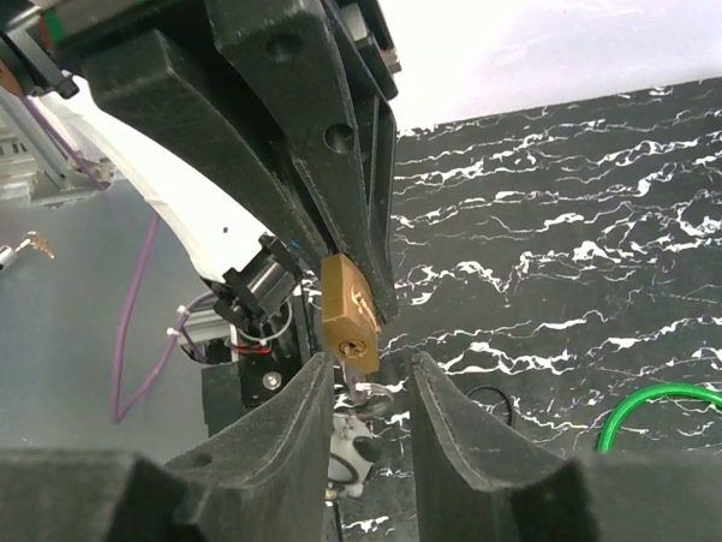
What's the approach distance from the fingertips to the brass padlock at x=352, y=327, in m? 0.007
